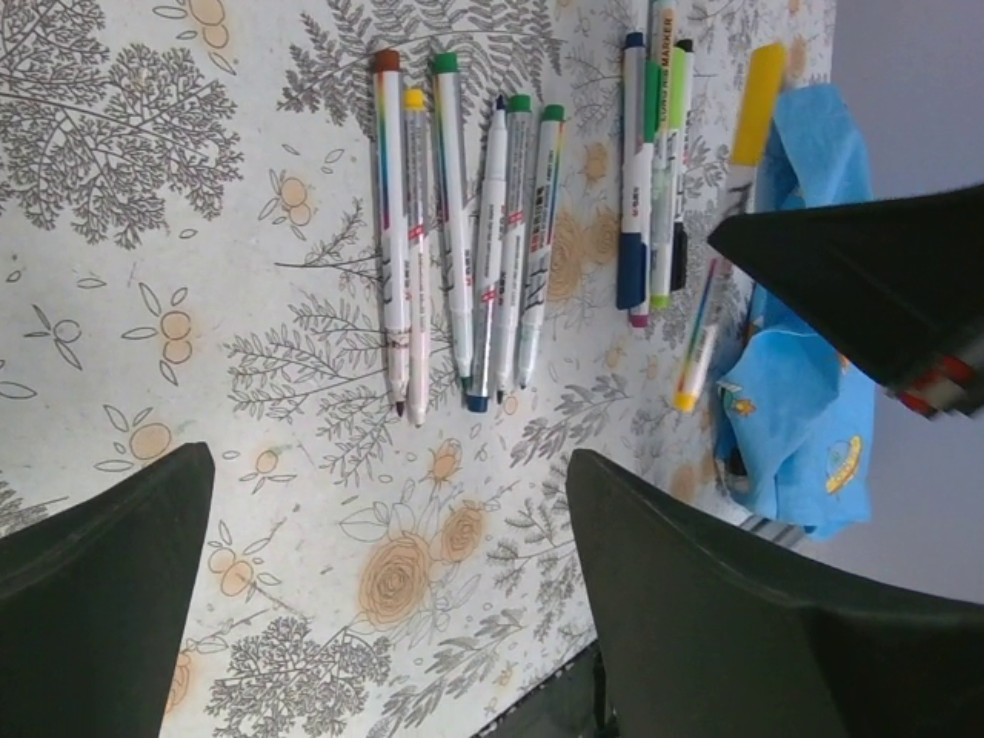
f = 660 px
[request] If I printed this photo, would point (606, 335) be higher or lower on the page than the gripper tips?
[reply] higher
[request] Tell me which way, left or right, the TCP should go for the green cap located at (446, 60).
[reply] right
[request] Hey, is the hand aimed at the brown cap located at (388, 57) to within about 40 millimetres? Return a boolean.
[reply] true
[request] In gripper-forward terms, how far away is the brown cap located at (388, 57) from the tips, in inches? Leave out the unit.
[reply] 6.1
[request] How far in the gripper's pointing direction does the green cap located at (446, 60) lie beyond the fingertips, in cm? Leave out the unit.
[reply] 17.2
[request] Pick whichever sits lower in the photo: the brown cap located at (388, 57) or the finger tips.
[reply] the finger tips
